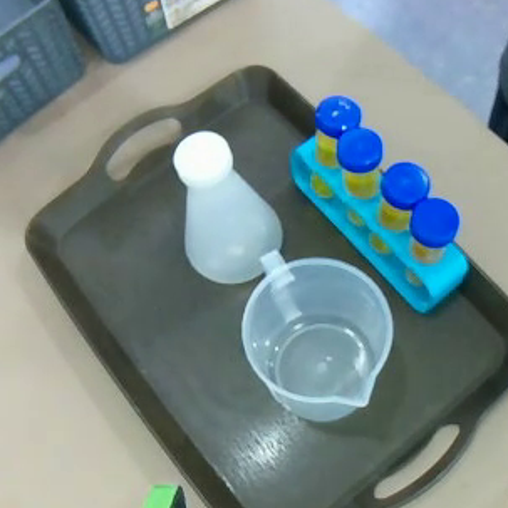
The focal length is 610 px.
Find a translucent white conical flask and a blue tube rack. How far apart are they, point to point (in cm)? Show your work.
Translucent white conical flask: pixel (232, 227), depth ≈ 44.7 cm
Blue tube rack: pixel (440, 277), depth ≈ 45.6 cm
Offset across the image ≈ 16.1 cm
Depth offset = 45.6 - 44.7 = 0.9 cm
Straight-line distance = √(offset across the image² + depth offset²) = √(16.1² + 0.9²) = 16.1 cm
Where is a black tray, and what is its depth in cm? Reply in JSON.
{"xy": [287, 482], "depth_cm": 46.2}
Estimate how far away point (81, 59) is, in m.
0.571
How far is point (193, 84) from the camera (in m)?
0.587
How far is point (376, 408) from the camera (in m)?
0.480
